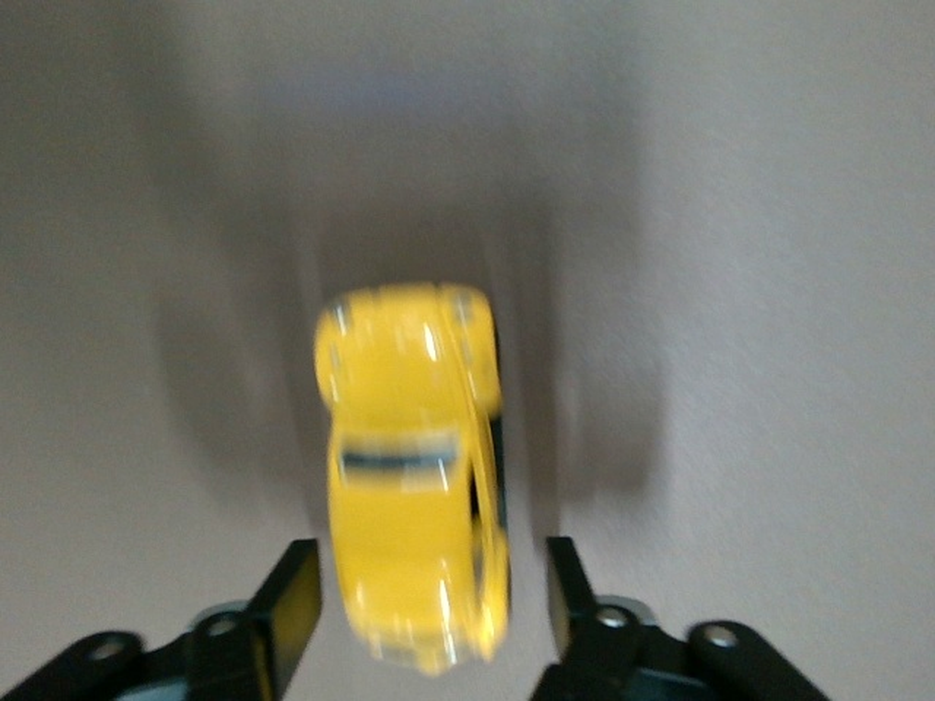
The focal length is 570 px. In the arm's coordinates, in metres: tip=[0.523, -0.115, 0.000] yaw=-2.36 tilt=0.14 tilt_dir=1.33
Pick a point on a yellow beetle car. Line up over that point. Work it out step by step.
Yellow beetle car: pixel (406, 373)
Where the gripper would land: (433, 558)
Error right in the picture ≈ 0.000 m
Error up in the picture ≈ 0.061 m
Picture right, in the arm's axes = (cos(yaw), sin(yaw)) = (cos(-2.36), sin(-2.36)) = (-0.710, -0.704)
Picture up, in the arm's axes = (-sin(yaw), cos(yaw)) = (0.704, -0.710)
Move = error right × picture right + error up × picture up = 0.000 × (-0.710, -0.704) + 0.061 × (0.704, -0.710) = (0.043, -0.043) m
New position = tip + move = (0.523, -0.115) + (0.043, -0.043) = (0.566, -0.158) m
Length of the move = √(0.043² + (-0.043)²) = 0.061 m
Already lined up (within 0.02 m)? 0.061 ≥ 0.02, so no
